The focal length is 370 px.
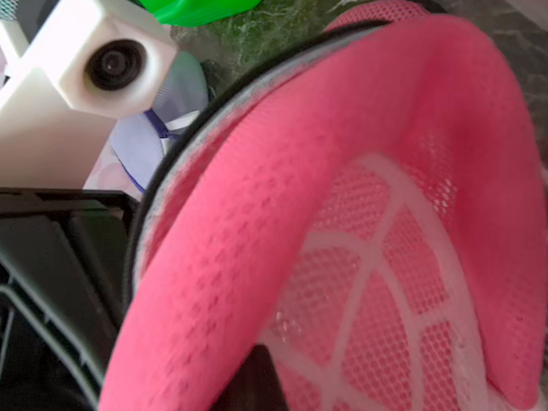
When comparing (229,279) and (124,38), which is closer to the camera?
(229,279)

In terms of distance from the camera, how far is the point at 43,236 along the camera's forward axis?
109mm

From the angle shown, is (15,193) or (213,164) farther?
(15,193)

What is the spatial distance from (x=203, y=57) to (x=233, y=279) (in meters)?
0.493

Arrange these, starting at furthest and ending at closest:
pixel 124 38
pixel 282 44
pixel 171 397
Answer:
1. pixel 282 44
2. pixel 124 38
3. pixel 171 397

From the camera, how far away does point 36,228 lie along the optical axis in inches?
4.28

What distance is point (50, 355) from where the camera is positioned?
0.116 m

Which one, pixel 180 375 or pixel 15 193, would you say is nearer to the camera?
pixel 180 375

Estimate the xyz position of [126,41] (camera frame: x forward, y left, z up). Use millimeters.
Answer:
(103, 45, 46)

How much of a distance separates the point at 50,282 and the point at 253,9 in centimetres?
37.7

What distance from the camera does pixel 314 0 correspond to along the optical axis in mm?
322

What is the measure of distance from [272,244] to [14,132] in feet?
0.322

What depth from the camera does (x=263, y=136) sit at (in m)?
0.069

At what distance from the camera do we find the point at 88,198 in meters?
0.139

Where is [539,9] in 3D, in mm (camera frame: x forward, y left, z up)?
(159, -111, 78)

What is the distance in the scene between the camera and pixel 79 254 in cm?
11.4

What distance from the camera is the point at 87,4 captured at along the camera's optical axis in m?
0.093

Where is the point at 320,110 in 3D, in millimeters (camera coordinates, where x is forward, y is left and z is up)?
(72, -9, 18)

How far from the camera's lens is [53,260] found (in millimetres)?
105

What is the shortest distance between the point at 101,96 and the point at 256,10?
0.338 meters

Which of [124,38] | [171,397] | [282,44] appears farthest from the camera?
[282,44]

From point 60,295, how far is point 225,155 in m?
0.067

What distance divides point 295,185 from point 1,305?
0.318 ft
